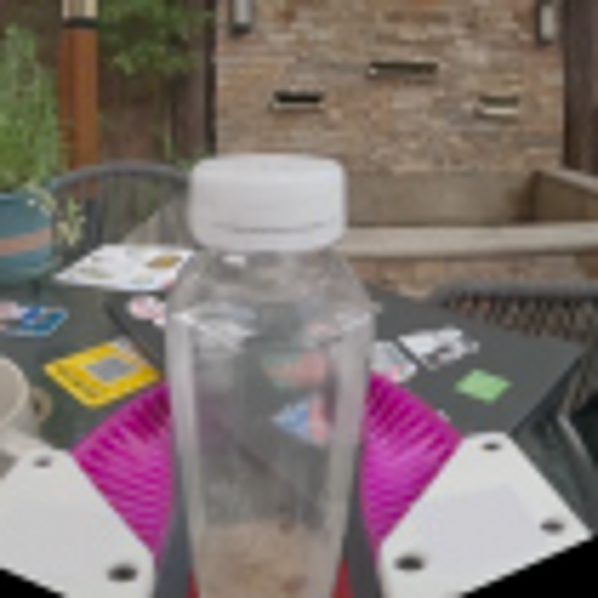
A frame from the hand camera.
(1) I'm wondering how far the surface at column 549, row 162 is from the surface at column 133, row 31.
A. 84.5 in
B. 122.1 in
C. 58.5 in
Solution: B. 122.1 in
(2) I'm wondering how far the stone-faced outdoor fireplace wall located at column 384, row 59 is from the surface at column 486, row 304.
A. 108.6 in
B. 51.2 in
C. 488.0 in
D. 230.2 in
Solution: A. 108.6 in
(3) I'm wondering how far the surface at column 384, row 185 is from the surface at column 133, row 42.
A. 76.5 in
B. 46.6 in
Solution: A. 76.5 in
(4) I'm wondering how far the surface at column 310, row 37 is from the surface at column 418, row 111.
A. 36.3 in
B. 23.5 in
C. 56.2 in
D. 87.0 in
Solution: A. 36.3 in
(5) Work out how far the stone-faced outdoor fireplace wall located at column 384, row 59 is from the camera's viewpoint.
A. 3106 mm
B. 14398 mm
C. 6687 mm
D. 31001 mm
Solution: A. 3106 mm
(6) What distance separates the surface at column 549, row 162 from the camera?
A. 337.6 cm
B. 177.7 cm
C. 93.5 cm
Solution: A. 337.6 cm
